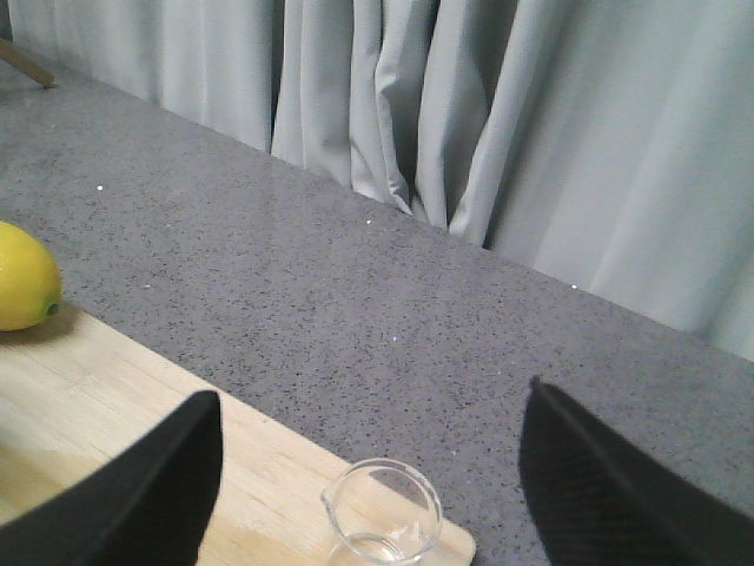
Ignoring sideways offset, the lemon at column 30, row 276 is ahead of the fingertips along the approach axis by 23.1cm.
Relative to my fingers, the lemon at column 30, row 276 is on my left.
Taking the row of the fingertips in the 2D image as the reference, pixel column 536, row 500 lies below it.
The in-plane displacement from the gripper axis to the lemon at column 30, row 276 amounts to 20.8cm to the left and 5.5cm down.
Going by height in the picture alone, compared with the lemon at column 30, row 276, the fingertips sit lower.
